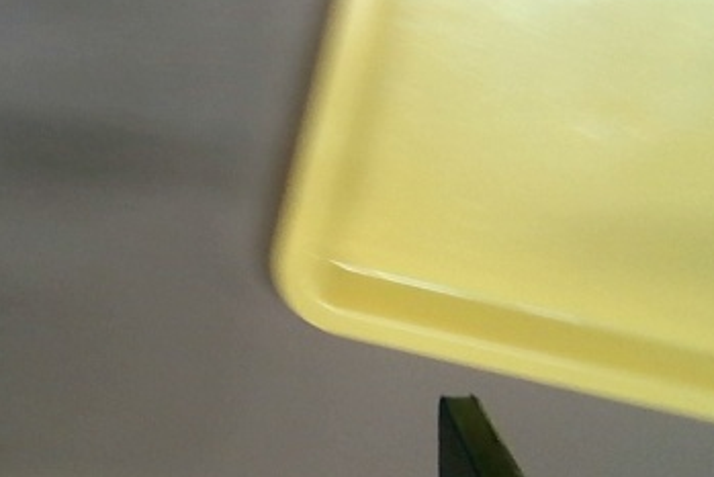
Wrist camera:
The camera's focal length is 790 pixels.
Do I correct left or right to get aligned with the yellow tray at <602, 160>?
Right, that's it.
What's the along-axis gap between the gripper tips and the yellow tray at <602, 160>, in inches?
About 9.4 in along the axis.
